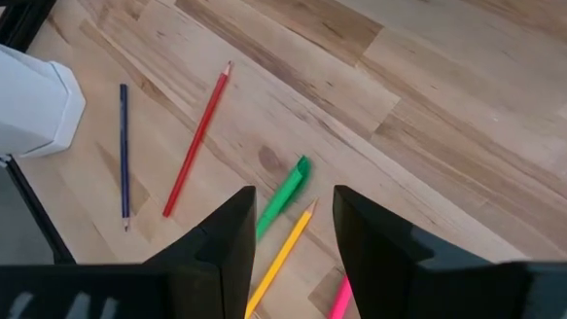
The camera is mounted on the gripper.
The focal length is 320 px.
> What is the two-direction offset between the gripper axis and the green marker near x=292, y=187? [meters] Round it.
right 0.01 m, down 0.07 m
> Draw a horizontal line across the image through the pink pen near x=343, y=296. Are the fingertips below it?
no
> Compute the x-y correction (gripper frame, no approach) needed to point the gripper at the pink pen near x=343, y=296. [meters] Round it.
right 0.05 m, down 0.14 m
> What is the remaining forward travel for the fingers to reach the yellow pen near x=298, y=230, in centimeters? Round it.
13 cm
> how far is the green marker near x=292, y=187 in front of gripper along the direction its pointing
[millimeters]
145 mm
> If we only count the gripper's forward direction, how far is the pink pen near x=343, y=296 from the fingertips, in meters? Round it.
0.09 m
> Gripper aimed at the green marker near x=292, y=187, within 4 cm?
no
